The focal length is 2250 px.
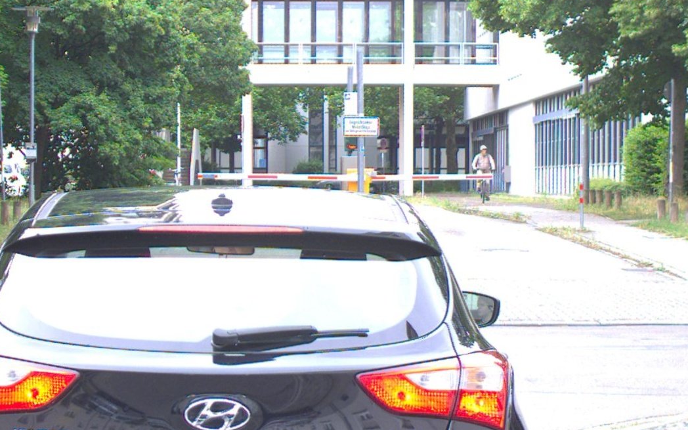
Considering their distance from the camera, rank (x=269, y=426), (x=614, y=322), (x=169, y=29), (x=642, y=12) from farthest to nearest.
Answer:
(x=169, y=29) > (x=642, y=12) > (x=614, y=322) > (x=269, y=426)

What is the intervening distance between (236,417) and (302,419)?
170mm

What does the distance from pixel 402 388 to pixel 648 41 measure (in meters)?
45.9

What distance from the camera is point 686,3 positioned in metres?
44.6

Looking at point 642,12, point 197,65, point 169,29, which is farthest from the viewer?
point 197,65

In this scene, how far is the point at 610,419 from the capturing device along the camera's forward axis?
47.3 ft

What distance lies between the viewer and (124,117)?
55.9 m

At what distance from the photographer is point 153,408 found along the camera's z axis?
563cm

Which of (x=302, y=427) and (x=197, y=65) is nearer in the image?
(x=302, y=427)

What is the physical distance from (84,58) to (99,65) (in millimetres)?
423

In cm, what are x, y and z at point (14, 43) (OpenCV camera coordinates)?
(-819, -425, 5569)

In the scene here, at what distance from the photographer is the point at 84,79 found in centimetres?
5632

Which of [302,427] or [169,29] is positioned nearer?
[302,427]

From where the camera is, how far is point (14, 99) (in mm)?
54378

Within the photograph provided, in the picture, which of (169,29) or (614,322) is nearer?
(614,322)

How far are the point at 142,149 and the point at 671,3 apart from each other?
16539mm

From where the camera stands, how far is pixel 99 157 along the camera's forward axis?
60670 millimetres

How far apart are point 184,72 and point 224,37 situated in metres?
4.67

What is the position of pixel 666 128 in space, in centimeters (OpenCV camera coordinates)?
(853, -228, 6003)

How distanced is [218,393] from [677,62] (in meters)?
46.6

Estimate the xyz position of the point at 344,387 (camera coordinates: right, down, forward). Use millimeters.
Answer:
(0, 425, 5568)

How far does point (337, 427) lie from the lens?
5.63m

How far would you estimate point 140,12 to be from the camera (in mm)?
55881
